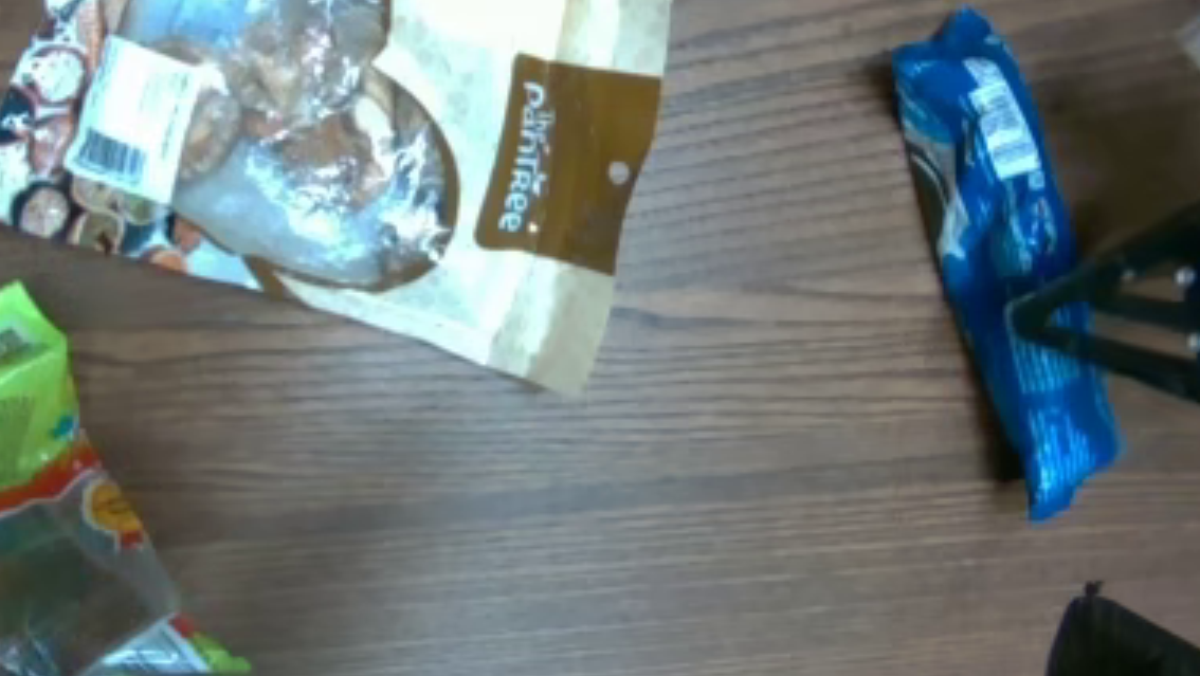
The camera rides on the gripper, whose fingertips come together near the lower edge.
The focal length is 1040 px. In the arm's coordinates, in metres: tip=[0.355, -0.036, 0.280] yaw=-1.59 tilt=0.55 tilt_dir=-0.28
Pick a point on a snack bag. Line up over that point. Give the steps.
Snack bag: at (353, 147)
Going straight down, the gripper lands at: (364, 438)
Error right in the image ≈ -0.007 m
Error up in the image ≈ 0.102 m
Image right, in the arm's axes = (cos(yaw), sin(yaw)) = (cos(-1.59), sin(-1.59)) = (-0.019, -1.000)
Image up, in the arm's axes = (-sin(yaw), cos(yaw)) = (1.000, -0.019)
Move = error right × image right + error up × image up = -0.007 × (-0.019, -1.000) + 0.102 × (1.000, -0.019) = (0.102, 0.005) m
Goal = tip + move = (0.355, -0.036) + (0.102, 0.005) = (0.457, -0.031) m
Length of the move = √(0.102² + 0.005²) = 0.102 m
Lined up before moving (within 0.02 m)? 0.102 ≥ 0.02, so no
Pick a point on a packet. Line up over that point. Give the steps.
Packet: at (998, 214)
Going straight down, the gripper lands at: (364, 438)
Error right in the image ≈ 0.237 m
Error up in the image ≈ 0.088 m
Image right, in the arm's axes = (cos(yaw), sin(yaw)) = (cos(-1.59), sin(-1.59)) = (-0.019, -1.000)
Image up, in the arm's axes = (-sin(yaw), cos(yaw)) = (1.000, -0.019)
Move = error right × image right + error up × image up = 0.237 × (-0.019, -1.000) + 0.088 × (1.000, -0.019) = (0.083, -0.239) m
Goal = tip + move = (0.355, -0.036) + (0.083, -0.239) = (0.438, -0.275) m
Length of the move = √(0.083² + (-0.239)²) = 0.253 m
Lined up before moving (within 0.02 m)? 0.253 ≥ 0.02, so no
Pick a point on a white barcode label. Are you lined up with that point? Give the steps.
White barcode label: at (122, 157)
Going straight down, the gripper lands at: (364, 438)
Error right in the image ≈ -0.084 m
Error up in the image ≈ 0.095 m
Image right, in the arm's axes = (cos(yaw), sin(yaw)) = (cos(-1.59), sin(-1.59)) = (-0.019, -1.000)
Image up, in the arm's axes = (-sin(yaw), cos(yaw)) = (1.000, -0.019)
Move = error right × image right + error up × image up = -0.084 × (-0.019, -1.000) + 0.095 × (1.000, -0.019) = (0.097, 0.082) m
Goal = tip + move = (0.355, -0.036) + (0.097, 0.082) = (0.452, 0.046) m
Length of the move = √(0.097² + 0.082²) = 0.127 m
Lined up (within 0.02 m)? 0.127 ≥ 0.02, so no
